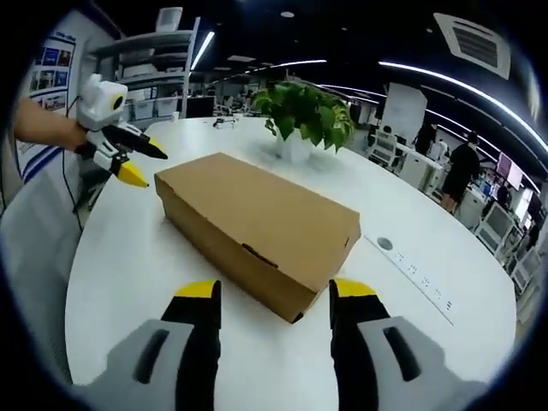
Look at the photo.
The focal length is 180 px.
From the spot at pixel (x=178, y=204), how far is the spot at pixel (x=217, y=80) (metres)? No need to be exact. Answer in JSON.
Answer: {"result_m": 7.14}
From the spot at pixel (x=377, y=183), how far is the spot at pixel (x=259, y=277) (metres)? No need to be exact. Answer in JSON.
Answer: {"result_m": 0.62}
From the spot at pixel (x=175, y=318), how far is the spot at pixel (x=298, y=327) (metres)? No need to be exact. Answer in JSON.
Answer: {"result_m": 0.17}
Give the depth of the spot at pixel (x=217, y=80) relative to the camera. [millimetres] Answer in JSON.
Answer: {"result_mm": 5374}
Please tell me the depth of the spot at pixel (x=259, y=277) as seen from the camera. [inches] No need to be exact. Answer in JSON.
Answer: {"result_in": 7}
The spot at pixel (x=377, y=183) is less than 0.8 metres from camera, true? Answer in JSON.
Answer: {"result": true}
